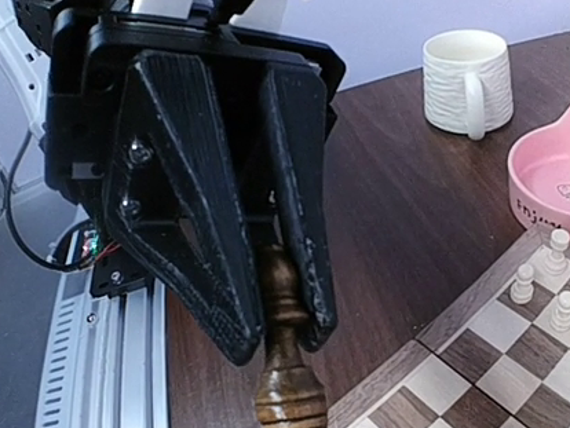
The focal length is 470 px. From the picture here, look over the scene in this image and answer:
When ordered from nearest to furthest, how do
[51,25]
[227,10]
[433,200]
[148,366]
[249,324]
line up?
[249,324], [227,10], [51,25], [148,366], [433,200]

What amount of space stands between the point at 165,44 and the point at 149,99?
0.020 meters

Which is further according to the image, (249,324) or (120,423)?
(120,423)

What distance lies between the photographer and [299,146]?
0.124m

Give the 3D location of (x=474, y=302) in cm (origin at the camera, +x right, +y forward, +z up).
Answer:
(12.4, 28.7, -5.8)

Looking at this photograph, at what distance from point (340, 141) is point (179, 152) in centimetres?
42.8

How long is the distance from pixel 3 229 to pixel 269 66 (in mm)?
610

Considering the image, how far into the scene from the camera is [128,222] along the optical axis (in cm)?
13.7

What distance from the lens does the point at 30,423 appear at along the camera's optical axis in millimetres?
330

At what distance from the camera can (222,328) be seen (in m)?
0.104

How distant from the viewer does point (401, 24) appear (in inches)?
24.57

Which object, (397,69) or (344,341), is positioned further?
(397,69)

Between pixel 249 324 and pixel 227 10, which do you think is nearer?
pixel 249 324

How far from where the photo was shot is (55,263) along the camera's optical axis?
0.468 m

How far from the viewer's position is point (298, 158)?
122 millimetres

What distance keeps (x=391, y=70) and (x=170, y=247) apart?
0.613 metres

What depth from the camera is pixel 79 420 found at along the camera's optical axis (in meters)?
0.324

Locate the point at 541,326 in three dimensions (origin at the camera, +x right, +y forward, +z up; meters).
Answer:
(0.161, 0.258, -0.071)

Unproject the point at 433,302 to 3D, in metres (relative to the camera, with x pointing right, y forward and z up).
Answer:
(0.108, 0.327, -0.065)

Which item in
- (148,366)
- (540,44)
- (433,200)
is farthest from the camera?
(540,44)

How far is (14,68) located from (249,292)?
1.224 ft

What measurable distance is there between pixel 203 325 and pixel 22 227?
57.3 centimetres

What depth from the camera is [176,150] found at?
4.18 inches
